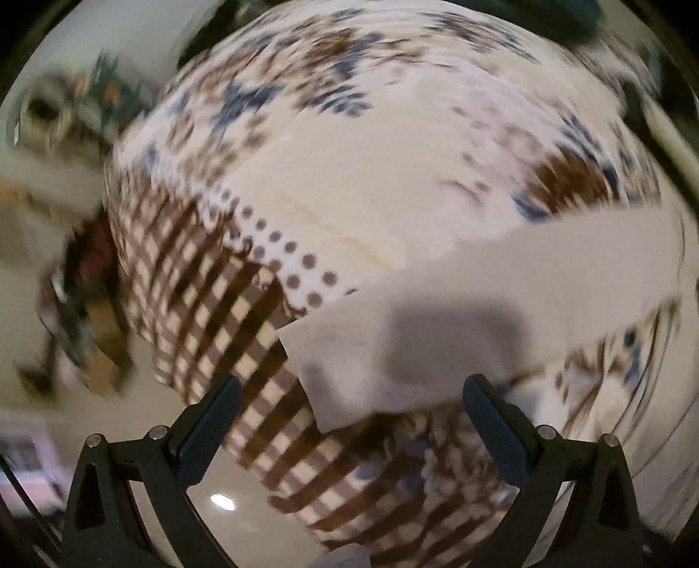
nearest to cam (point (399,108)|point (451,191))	point (451,191)
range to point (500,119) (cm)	20.1
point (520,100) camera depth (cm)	20.7
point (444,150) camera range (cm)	19.7
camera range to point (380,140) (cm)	21.0
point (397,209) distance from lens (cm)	19.1
